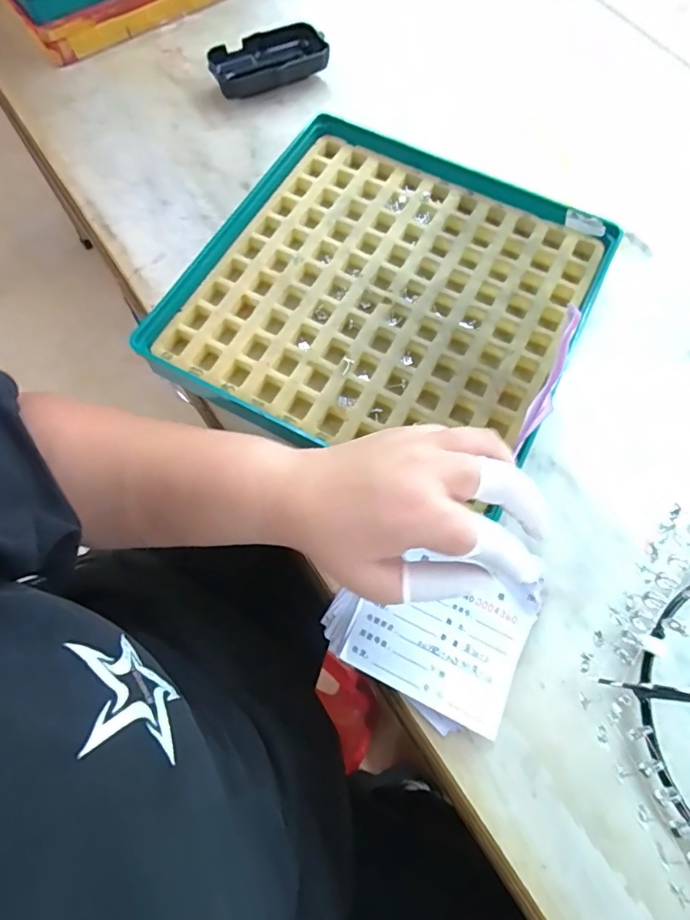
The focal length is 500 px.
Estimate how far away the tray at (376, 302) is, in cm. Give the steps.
Edge pixels: (213, 234), (546, 378)
True span ≈ 27.2 cm
Apparent span = √((546 − 213)² + (378 − 234)²) = 363 px
Depth = focal length × true span ÷ apparent span = 500 × 27.2 ÷ 363 = 37.5 cm
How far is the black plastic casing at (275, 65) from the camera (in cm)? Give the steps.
Edge pixels: (213, 77), (326, 41)
True span ≈ 11.2 cm
Apparent span = √((326 − 213)² + (77 − 41)²) = 119 px
Depth = focal length × true span ÷ apparent span = 500 × 11.2 ÷ 119 = 47.1 cm
